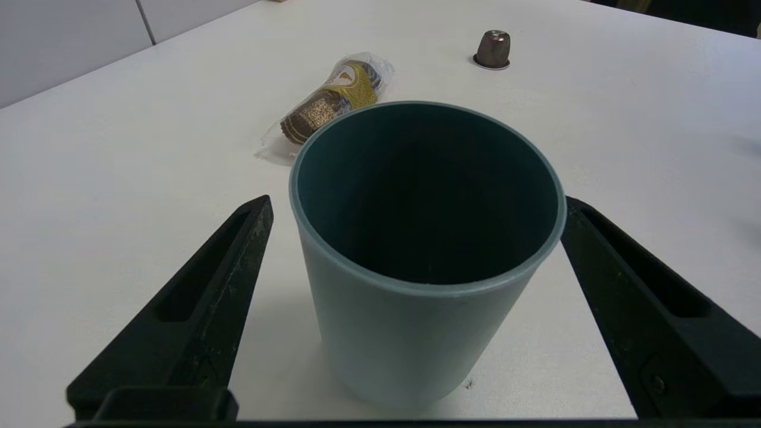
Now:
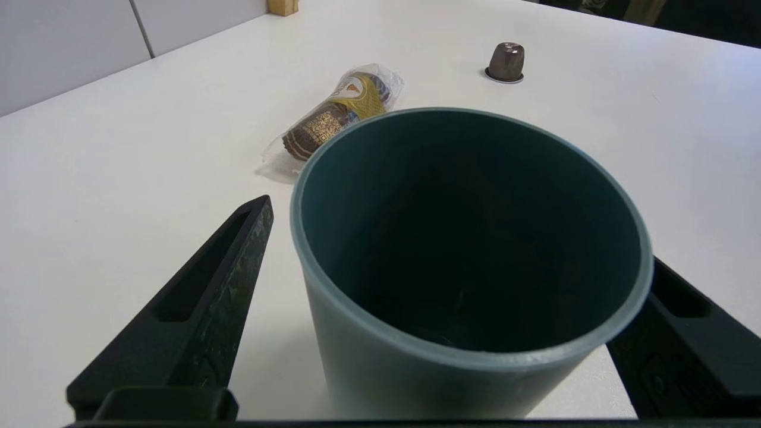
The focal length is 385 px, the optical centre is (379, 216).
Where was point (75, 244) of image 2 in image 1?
[92, 221]
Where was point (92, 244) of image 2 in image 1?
[107, 221]
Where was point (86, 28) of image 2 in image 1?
[90, 17]
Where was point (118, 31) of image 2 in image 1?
[119, 19]
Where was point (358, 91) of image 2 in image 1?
[350, 79]
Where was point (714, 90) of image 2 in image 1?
[692, 77]
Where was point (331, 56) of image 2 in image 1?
[326, 42]
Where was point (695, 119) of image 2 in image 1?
[670, 105]
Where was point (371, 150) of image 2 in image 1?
[355, 136]
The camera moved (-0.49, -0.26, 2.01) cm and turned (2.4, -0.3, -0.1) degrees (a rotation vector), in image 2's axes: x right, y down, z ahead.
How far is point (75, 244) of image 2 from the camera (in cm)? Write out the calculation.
Match in image 1: (92, 221)
Lens distortion: small
Without the rotation = (92, 221) rotated by (-2.4, 0.3, 0.1) degrees = (95, 237)
Parallax in x = 95 - 75 = 20 px
Pixels from centre = 95 - 379 = -284 px
Depth = (focal length * move right - pixels from centre * move ahead) / parallax = (385 * (-0.49) - (-284) * 2.01) / 20 = (-188.65 - (-570.84)) / 20 = 382.19 / 20 = 19.1 cm
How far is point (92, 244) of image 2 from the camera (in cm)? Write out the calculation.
Match in image 1: (107, 221)
Lens distortion: small
Without the rotation = (107, 221) rotated by (-2.4, 0.3, 0.1) degrees = (110, 237)
Parallax in x = 110 - 92 = 18 px
Pixels from centre = 110 - 379 = -269 px
Depth = (focal length * move right - pixels from centre * move ahead) / parallax = (385 * (-0.49) - (-269) * 2.01) / 18 = (-188.65 - (-540.69)) / 18 = 352.04 / 18 = 19.6 cm
